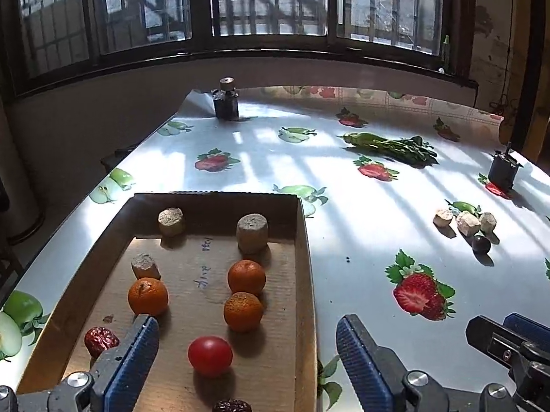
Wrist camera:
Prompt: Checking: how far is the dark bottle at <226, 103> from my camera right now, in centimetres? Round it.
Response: Somewhere near 64 centimetres.

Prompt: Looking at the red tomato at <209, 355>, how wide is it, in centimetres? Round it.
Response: I'd put it at 3 centimetres.

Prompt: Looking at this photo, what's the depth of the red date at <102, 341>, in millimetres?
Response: Close to 199 millimetres.

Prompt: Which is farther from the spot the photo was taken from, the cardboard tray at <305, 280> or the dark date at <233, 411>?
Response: I'd go with the cardboard tray.

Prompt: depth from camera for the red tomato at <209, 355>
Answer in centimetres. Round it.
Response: 19 centimetres, roughly.

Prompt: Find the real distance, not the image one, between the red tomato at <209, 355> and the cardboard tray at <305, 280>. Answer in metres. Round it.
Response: About 0.10 metres, straight-line.

